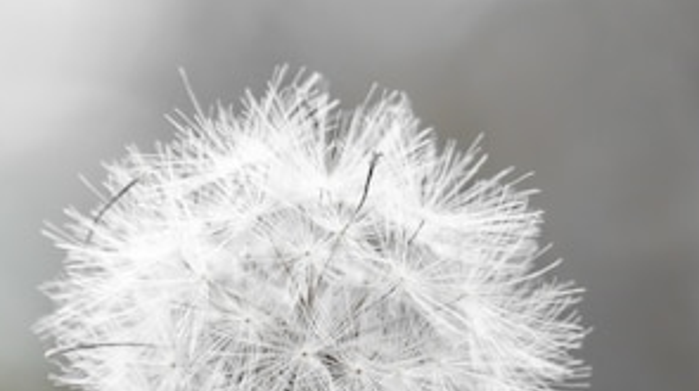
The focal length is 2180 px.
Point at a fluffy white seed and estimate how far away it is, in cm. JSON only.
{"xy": [309, 335], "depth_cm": 15.6}
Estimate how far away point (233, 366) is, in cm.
15.9
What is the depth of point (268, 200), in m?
0.165
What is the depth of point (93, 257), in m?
0.171
